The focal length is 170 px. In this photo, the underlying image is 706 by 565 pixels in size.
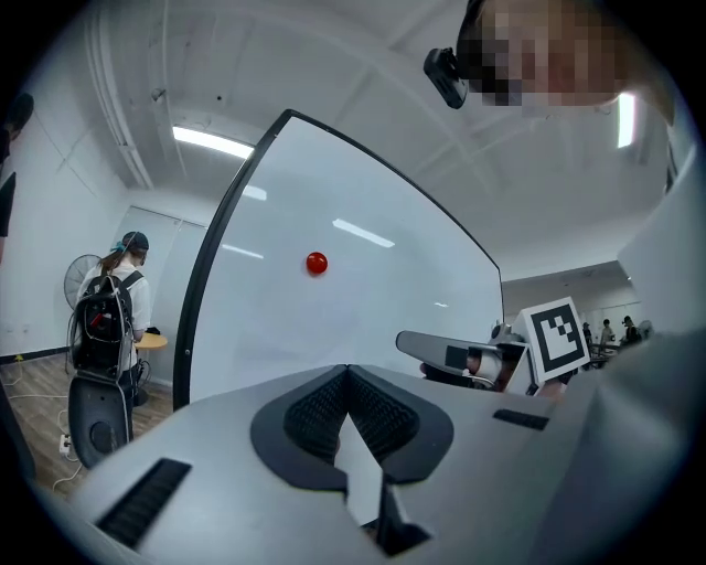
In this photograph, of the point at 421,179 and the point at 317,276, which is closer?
the point at 317,276

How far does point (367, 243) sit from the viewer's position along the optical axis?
10.80 inches

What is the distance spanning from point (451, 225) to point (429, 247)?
0.197 metres

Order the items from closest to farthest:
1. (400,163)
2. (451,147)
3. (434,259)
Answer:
(434,259) < (451,147) < (400,163)

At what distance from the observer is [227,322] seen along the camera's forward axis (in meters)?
0.155

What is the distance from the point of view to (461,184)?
2271 millimetres

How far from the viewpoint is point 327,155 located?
0.862ft

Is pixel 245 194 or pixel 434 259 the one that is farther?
pixel 434 259

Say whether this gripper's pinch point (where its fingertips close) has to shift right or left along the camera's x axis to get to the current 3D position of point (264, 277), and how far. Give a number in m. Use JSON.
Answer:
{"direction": "left", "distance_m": 0.113}

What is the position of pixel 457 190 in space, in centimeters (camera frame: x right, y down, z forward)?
(181.4, -160.8, 239.8)

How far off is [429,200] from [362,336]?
1.389 ft

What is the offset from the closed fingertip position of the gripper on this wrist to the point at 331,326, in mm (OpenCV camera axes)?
(-36, 5, 108)

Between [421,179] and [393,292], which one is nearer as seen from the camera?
[393,292]

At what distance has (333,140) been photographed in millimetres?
278

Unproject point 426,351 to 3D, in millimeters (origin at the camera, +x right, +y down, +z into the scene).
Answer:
(75, 70, 154)

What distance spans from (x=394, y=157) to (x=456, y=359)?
2.884 metres

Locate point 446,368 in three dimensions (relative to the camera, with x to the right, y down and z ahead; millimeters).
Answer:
(90, 82, 138)

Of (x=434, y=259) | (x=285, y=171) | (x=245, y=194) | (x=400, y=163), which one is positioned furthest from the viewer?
(x=400, y=163)

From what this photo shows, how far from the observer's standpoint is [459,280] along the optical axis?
17.34 inches

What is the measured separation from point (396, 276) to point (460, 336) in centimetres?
28.4

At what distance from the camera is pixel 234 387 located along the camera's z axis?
14.3 cm

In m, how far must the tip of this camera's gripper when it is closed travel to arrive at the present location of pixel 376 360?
0.154

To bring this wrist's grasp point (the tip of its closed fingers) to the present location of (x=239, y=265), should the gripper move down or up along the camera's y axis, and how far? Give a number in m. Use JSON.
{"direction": "up", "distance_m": 0.073}

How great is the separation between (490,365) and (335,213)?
10.89 inches

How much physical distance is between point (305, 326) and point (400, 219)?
0.285 meters

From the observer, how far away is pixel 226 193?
16.8cm

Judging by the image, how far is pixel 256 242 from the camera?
185 millimetres
